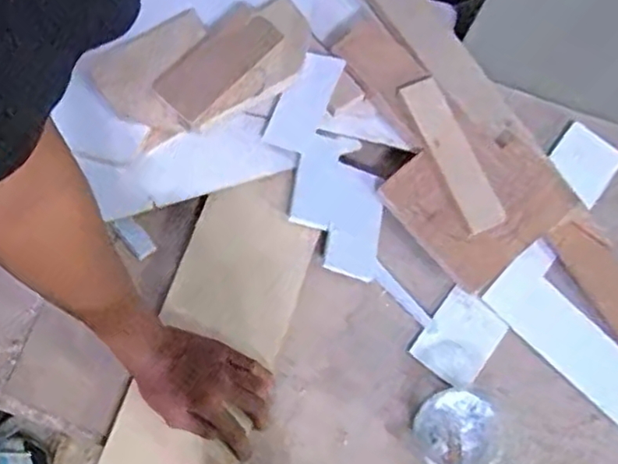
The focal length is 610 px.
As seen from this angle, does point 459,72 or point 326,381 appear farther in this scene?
point 459,72

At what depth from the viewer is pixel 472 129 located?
0.73 m

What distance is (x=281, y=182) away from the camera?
2.258 feet

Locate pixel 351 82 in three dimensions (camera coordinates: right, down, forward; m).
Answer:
(0.041, -0.163, 0.730)

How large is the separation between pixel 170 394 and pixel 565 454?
41.2cm

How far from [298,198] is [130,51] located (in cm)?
25.4

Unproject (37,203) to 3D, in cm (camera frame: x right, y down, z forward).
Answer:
(-15.5, -1.7, 33.1)

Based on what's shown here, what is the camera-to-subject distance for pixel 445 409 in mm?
644

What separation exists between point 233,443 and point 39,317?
9.61 inches

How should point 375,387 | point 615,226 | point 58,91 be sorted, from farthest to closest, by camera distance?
point 615,226 > point 375,387 > point 58,91

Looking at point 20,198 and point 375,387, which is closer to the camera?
point 20,198

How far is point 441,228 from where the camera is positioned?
0.69 m

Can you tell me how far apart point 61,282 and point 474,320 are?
44.5 centimetres

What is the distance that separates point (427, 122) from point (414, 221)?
0.11 metres

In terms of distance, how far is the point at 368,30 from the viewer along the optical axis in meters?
0.77

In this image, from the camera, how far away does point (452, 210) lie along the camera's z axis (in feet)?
2.28

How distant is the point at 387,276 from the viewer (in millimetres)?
683

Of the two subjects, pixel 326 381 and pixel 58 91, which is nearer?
pixel 58 91

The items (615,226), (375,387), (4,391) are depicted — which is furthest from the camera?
(615,226)

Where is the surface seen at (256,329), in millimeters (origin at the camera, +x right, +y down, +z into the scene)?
(-57, 105, 647)

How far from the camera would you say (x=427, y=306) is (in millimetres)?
680

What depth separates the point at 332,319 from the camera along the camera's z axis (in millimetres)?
664

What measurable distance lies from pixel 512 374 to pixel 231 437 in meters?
0.31
